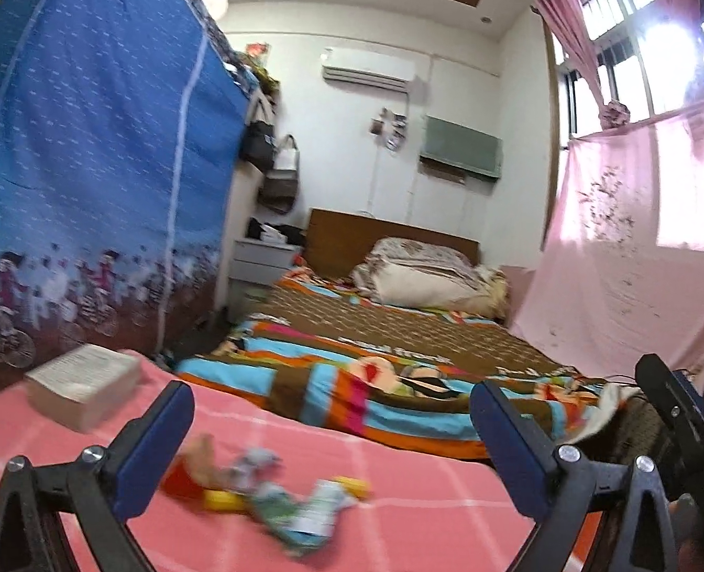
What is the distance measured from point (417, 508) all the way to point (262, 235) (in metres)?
2.15

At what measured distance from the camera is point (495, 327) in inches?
69.88

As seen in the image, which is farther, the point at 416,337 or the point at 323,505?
the point at 416,337

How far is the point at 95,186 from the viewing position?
0.61m

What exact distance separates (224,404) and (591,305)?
155.5 cm

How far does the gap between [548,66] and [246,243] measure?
100.59 inches

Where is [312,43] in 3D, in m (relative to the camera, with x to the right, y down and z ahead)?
(-0.315, -2.256, 2.353)

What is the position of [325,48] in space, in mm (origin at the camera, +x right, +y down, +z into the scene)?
(-184, -2051, 2231)

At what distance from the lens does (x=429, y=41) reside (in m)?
2.38

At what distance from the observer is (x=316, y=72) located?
2.40m

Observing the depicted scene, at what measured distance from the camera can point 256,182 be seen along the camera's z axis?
2.32 meters

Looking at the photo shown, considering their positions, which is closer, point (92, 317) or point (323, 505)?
point (323, 505)

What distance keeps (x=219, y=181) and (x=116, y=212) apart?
0.85 metres

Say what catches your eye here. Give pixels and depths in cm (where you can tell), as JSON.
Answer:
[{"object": "striped blanket", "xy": [386, 369]}, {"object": "blue fabric wardrobe", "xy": [88, 170], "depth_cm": 57.0}, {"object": "pink curtain", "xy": [648, 249]}, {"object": "thick white book", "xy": [83, 385], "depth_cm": 22.3}, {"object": "pink checked cloth", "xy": [386, 563], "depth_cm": 16.2}]

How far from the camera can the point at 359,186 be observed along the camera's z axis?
2556 mm

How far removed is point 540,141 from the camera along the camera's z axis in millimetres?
1810

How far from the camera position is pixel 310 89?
241.9 centimetres

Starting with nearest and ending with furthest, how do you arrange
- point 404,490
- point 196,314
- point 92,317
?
point 404,490, point 92,317, point 196,314
